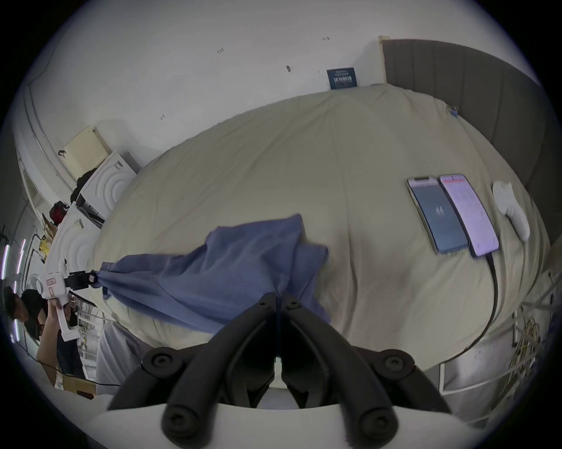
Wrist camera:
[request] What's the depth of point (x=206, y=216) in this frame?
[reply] About 0.329 metres from the camera.
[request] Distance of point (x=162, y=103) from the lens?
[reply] 0.818 metres or so.
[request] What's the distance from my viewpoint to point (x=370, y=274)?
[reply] That's 0.177 metres.
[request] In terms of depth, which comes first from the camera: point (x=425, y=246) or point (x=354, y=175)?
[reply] Point (x=425, y=246), by the look of it.
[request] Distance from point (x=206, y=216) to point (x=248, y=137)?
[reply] It comes to 0.346 metres.
